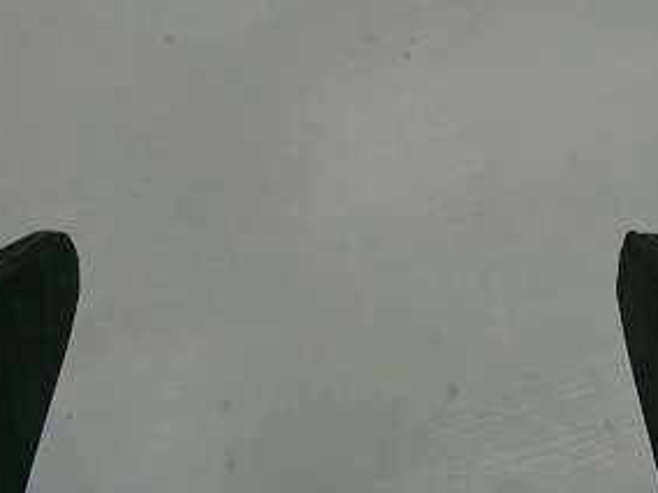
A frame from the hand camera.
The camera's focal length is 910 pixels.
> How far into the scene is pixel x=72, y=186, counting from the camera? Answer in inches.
14.7 inches, roughly.
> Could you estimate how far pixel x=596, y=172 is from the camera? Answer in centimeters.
Maybe 38.7 centimeters.
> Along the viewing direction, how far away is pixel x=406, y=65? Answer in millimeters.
It's 385 millimeters away.
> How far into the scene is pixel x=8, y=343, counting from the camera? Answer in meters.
0.127 meters from the camera.
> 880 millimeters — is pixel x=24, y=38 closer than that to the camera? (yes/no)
yes
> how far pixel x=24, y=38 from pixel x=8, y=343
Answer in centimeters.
~28.0 centimeters
